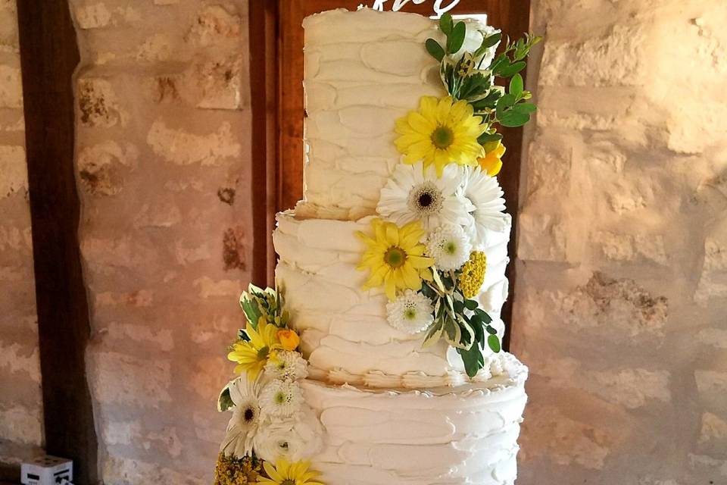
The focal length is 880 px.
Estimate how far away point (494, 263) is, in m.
0.783
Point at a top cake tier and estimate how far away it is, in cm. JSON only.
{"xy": [361, 102], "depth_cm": 74.5}
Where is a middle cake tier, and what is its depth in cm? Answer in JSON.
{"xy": [361, 313], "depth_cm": 75.3}
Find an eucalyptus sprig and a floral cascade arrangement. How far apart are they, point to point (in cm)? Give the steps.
Eucalyptus sprig: pixel (484, 77), depth ≈ 75.3 cm
Floral cascade arrangement: pixel (448, 195), depth ≈ 75.2 cm
Offset across the image ≈ 10.5 cm
Depth offset = 75.3 - 75.2 = 0.1 cm
Straight-line distance = √(offset across the image² + depth offset²) = √(10.5² + 0.1²) = 10.5 cm
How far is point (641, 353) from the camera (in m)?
1.000
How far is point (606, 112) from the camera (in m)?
0.979
